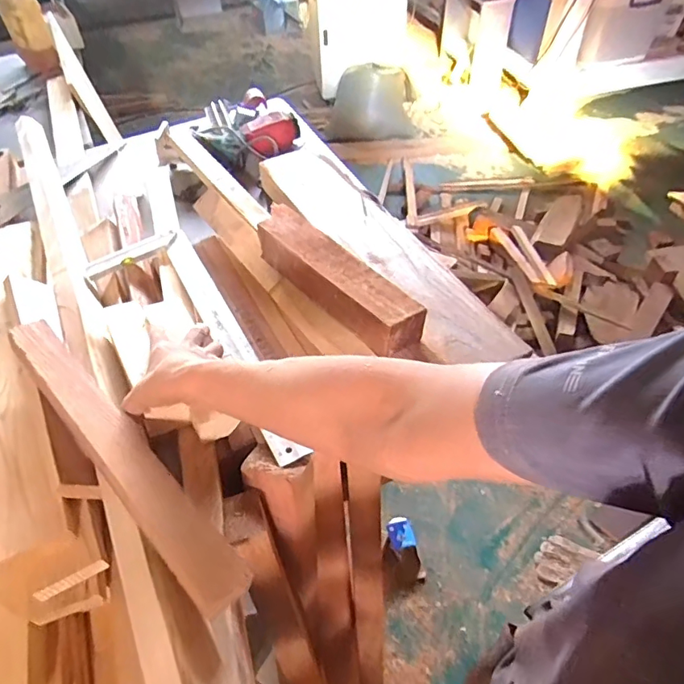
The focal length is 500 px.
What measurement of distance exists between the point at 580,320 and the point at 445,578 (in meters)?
1.11

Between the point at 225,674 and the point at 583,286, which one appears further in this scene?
the point at 583,286

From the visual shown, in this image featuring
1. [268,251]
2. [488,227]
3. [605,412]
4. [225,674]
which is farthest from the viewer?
[488,227]

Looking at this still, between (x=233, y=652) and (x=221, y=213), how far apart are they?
64.9cm

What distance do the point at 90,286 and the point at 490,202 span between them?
2245 mm

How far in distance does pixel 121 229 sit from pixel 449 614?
1.24m

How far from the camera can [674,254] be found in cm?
222.3

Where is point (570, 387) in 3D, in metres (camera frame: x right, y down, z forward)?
(0.112, 0.023, 0.259)

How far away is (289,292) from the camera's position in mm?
709

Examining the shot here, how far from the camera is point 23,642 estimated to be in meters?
0.46

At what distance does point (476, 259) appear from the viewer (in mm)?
2251

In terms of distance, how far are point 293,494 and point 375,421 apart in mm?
227

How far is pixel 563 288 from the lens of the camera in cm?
208.9

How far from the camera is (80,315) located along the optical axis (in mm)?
707

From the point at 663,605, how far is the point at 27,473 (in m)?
0.57

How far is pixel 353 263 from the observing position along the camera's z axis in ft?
2.24

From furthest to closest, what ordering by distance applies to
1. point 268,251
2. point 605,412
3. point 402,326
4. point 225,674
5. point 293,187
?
1. point 293,187
2. point 268,251
3. point 402,326
4. point 225,674
5. point 605,412

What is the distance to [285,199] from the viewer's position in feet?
2.98

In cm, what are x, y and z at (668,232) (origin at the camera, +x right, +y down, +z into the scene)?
(145.3, -48.7, 241.2)

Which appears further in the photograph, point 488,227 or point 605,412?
point 488,227

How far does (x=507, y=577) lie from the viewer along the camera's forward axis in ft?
4.58

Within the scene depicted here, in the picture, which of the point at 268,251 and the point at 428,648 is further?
the point at 428,648

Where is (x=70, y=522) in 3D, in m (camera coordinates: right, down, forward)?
(-0.281, 0.186, 0.493)
